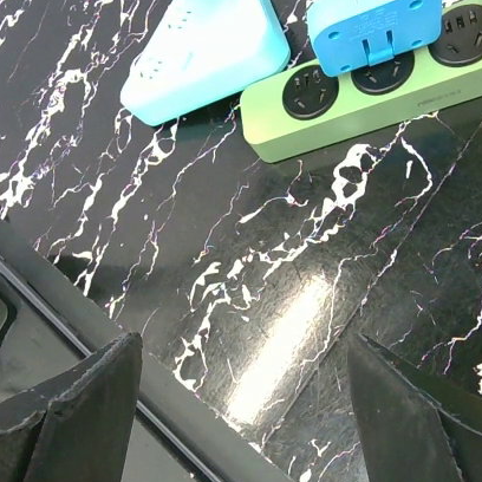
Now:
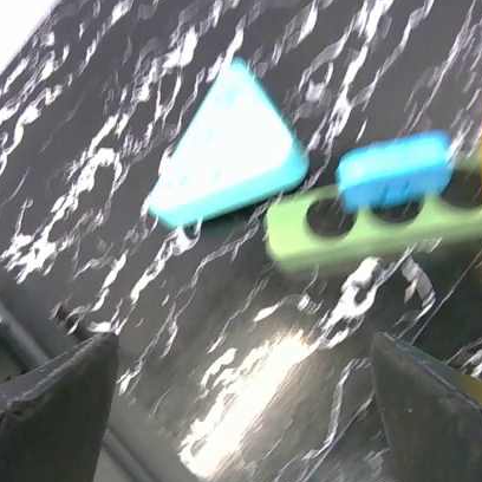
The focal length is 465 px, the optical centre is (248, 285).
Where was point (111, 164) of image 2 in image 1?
[80, 81]
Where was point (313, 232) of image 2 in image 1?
[292, 113]
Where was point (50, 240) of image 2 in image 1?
[26, 173]
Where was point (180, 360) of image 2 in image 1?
[164, 279]
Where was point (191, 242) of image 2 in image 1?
[168, 152]
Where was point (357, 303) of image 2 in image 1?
[347, 194]
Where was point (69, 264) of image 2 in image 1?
[47, 193]
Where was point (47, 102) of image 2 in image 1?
[10, 24]
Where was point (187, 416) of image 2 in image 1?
[176, 335]
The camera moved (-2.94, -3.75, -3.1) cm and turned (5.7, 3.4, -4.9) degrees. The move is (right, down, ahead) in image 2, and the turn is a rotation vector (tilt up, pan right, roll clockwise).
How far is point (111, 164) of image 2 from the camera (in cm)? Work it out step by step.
Same point in image 1: (80, 81)
Lens distortion: small
Corrected for the turn = (80, 81) rotated by (-5.7, -3.4, 4.9) degrees = (71, 116)
Shift in y = 116 − 164 = -48 px
Pixels from centre = 116 − 285 = -169 px
Depth = (focal length × move down − pixels from centre × move ahead) / shift = (465 × (-3.75) − (-169) × (-3.1)) / (-48) = (-1743.75 − 523.9) / (-48) = -2267.65 / (-48) = 47.2 cm
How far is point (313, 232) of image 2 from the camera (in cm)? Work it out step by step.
Same point in image 1: (292, 113)
Lens distortion: small
Corrected for the turn = (292, 113) rotated by (-5.7, -3.4, 4.9) degrees = (275, 168)
Shift in y = 168 − 232 = -64 px
Pixels from centre = 168 − 285 = -117 px
Depth = (focal length × move down − pixels from centre × move ahead) / shift = (465 × (-3.75) − (-117) × (-3.1)) / (-64) = (-1743.75 − 362.7) / (-64) = -2106.45 / (-64) = 32.9 cm
